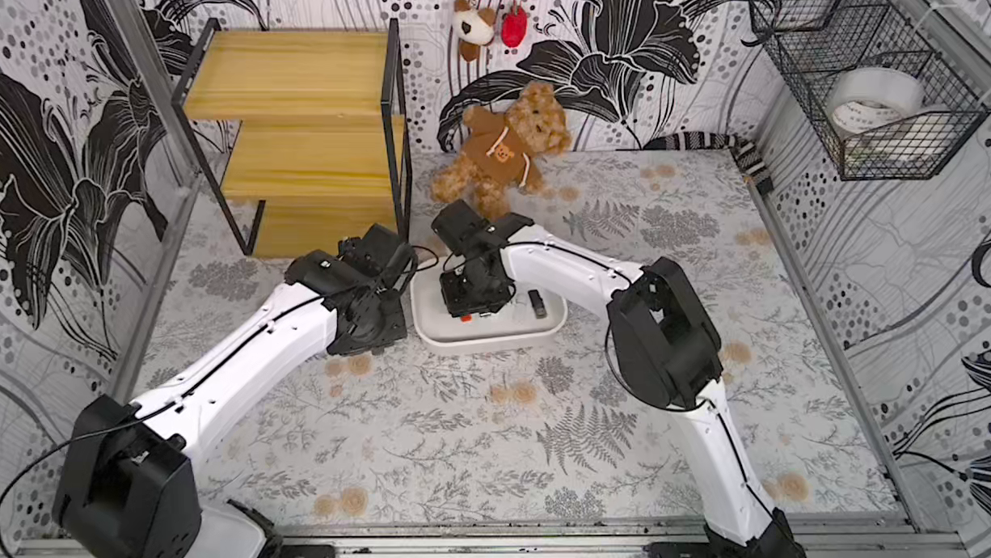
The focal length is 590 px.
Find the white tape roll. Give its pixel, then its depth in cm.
(869, 96), 73.5 cm
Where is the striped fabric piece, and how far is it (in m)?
(746, 150), 1.234 m
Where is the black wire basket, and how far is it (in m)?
(891, 86), 0.739 m
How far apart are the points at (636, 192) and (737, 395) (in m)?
0.421
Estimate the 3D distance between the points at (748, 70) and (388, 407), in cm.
90.5
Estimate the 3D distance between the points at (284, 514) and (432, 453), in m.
0.217
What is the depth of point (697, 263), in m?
1.070
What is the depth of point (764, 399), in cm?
90.1
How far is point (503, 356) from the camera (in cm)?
95.2
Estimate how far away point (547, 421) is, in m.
0.884
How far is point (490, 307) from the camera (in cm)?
91.1
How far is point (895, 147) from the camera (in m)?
0.752
